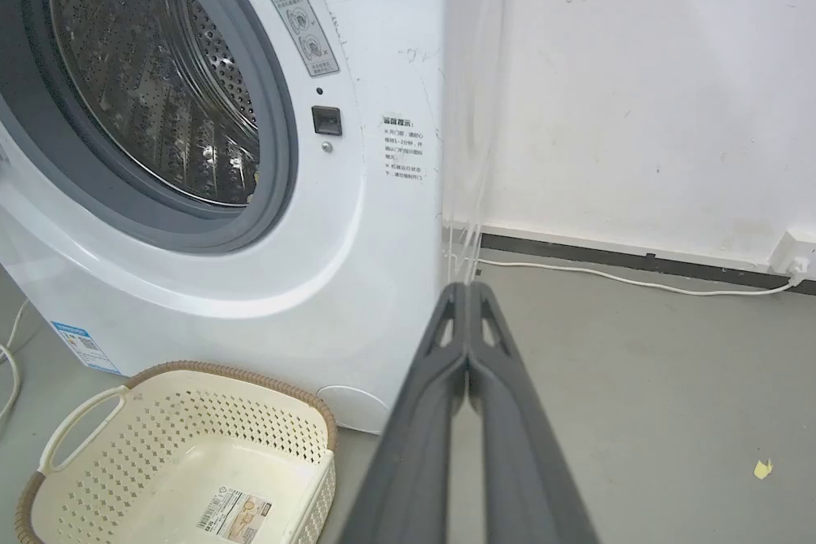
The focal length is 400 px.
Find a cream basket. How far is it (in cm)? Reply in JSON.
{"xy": [183, 438], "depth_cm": 57.0}
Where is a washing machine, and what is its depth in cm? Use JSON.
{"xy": [361, 250], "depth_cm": 36.8}
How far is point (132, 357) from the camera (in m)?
0.593
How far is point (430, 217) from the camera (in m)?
0.332
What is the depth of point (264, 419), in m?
0.545
